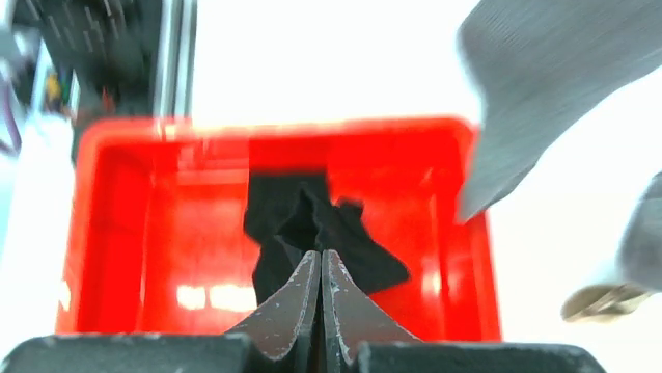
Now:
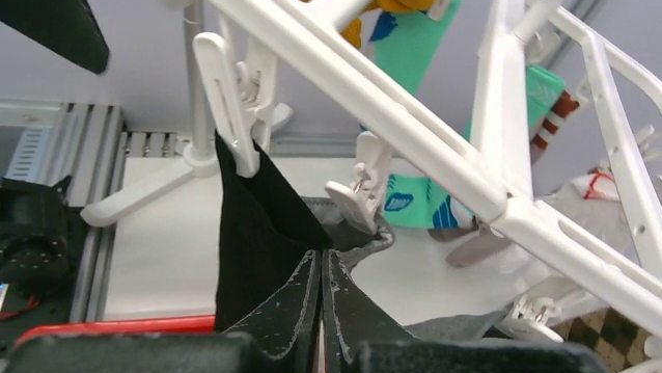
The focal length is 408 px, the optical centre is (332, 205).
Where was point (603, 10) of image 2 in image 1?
out of view
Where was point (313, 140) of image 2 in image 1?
out of view
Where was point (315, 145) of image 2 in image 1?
out of view
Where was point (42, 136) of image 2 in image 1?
out of view
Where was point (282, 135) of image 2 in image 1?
out of view
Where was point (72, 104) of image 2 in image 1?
out of view
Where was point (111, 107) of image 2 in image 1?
out of view
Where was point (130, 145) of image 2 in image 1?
out of view
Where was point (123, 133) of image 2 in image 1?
out of view
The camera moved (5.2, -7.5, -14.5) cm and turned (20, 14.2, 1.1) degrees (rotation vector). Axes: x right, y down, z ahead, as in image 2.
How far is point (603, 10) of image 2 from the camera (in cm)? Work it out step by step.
In image 1: out of view, so can't triangulate
Estimated depth: about 62.7 cm
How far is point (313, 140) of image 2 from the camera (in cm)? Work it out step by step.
In image 1: out of view, so can't triangulate
Estimated depth: about 73.7 cm
